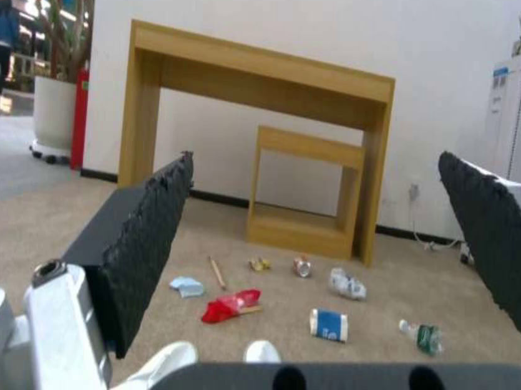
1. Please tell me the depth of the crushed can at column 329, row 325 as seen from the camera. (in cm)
96.5 cm
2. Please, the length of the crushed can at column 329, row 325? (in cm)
12.3 cm
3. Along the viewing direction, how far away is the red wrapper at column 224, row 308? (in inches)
37.2 in
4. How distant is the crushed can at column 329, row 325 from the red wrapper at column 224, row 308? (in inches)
13.3 in
